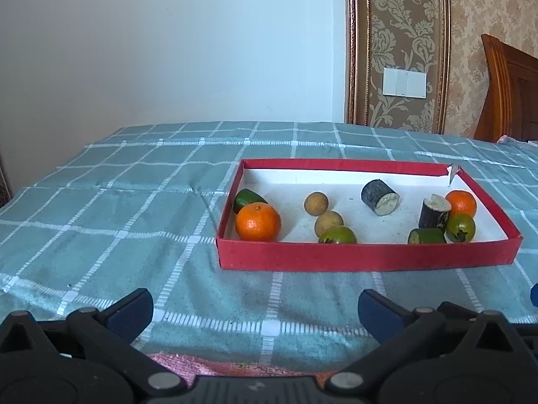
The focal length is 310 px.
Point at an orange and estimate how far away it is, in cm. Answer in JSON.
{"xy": [256, 221], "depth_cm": 28.3}
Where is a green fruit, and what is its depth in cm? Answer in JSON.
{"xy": [337, 234], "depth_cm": 26.0}
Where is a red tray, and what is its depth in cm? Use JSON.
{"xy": [499, 242], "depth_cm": 23.3}
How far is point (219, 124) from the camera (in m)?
0.720
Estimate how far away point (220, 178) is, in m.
0.443
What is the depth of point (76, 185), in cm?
44.6
